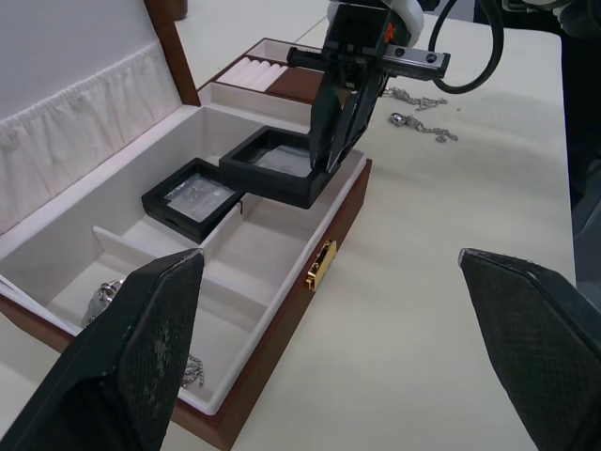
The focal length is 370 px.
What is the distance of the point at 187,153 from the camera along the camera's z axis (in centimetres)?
34.9

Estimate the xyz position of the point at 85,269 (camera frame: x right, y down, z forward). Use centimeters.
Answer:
(-16.1, 3.3, 27.4)

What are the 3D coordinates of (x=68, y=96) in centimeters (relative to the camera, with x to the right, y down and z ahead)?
(-16.5, -9.1, 25.9)

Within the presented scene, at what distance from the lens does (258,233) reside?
1.000 ft

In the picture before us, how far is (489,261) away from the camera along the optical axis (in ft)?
0.284

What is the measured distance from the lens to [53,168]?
10.21 inches

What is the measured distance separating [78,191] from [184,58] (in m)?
0.148

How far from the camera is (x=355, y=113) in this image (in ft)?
0.776

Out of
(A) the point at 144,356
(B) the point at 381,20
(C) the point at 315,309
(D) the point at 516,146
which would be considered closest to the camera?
(A) the point at 144,356

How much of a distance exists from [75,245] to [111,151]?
0.082 m

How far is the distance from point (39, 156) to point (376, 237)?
25.7 cm

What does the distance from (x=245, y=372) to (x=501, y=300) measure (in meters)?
0.140

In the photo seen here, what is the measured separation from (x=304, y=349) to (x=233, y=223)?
11.4 centimetres

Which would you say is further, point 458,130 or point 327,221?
point 458,130

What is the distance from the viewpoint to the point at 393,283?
0.933 ft

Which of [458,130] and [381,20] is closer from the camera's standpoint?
[381,20]

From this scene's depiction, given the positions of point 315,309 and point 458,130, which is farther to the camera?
point 458,130

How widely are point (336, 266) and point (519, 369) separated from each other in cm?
22.0

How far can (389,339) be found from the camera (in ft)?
0.831

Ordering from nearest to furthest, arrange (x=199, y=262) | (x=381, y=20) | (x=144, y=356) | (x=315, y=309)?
(x=144, y=356)
(x=199, y=262)
(x=381, y=20)
(x=315, y=309)

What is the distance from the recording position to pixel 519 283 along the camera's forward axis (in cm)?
7.5

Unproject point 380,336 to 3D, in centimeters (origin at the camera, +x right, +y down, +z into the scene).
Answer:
(5.5, 7.7, 25.5)

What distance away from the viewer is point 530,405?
7.2 centimetres
